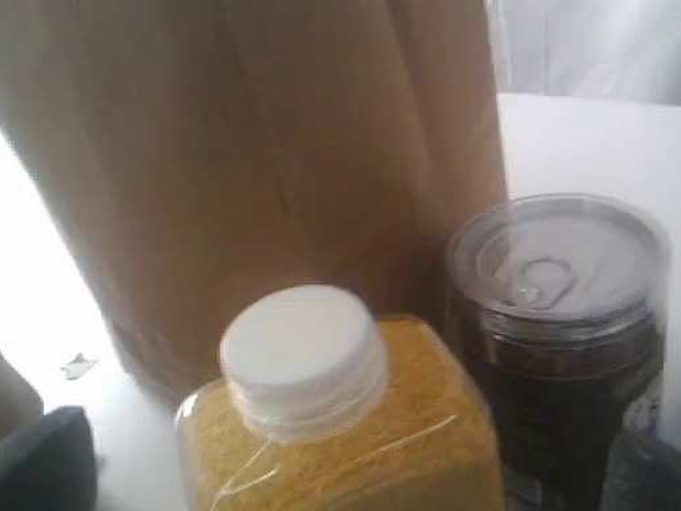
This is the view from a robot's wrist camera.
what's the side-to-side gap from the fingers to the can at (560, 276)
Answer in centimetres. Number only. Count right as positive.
7.2
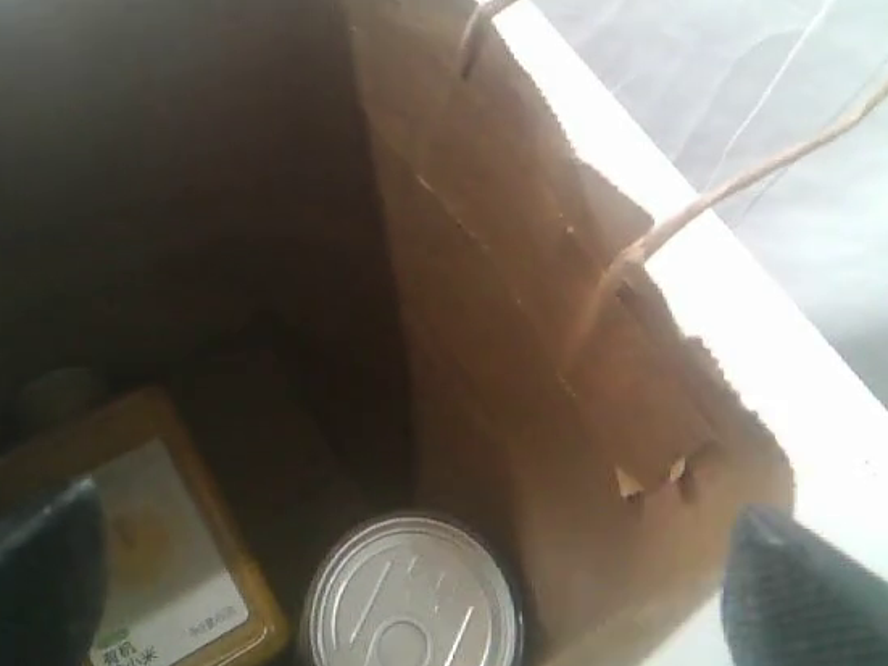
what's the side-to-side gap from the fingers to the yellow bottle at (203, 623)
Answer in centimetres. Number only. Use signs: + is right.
-7.7
